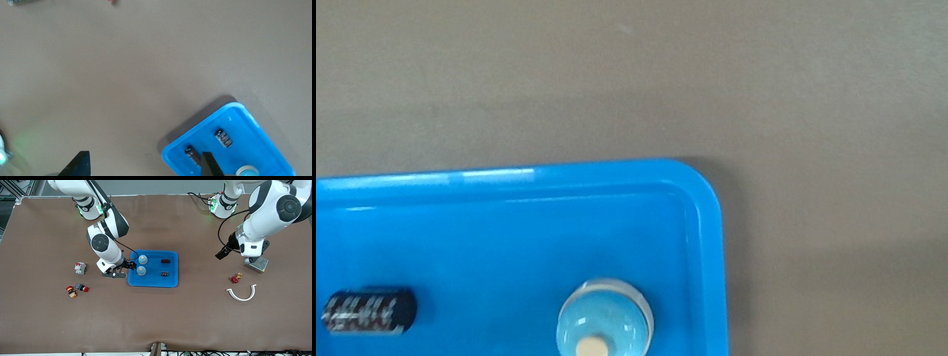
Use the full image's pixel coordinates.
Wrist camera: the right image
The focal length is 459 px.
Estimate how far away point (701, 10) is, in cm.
28.2
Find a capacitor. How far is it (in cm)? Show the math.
Location: (369, 311)
Opposite edges: (369, 288), (369, 334)
Apparent size = 334 − 288 = 46 px
Real size ≈ 3.1 cm
Depth = focal length × real size ÷ apparent size = 459 × 3.1 ÷ 46 = 30.9 cm
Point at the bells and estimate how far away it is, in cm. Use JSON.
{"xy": [606, 329], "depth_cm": 28.4}
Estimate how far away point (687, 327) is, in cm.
31.7
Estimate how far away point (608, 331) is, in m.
0.284
